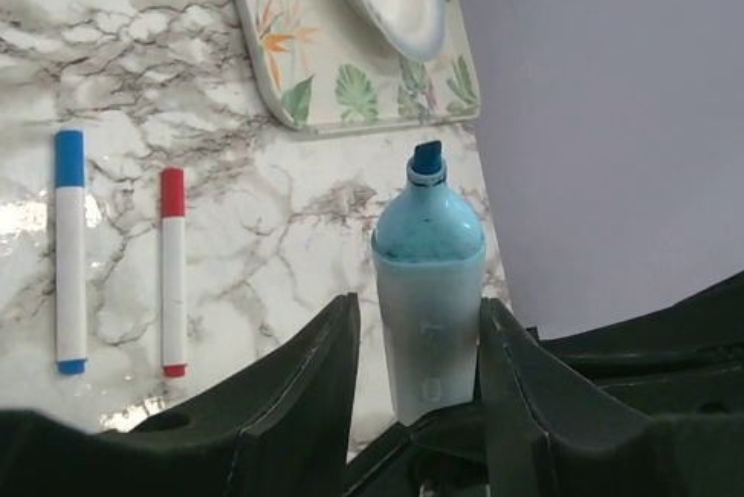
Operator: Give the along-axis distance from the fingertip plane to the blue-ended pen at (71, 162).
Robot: 13.9 cm ahead.
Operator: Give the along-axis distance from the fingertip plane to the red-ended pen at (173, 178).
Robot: 17.3 cm ahead.
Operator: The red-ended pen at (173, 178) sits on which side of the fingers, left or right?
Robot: From what I can see, left.
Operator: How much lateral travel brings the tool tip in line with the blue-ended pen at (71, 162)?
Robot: It's 18.3 cm to the left.
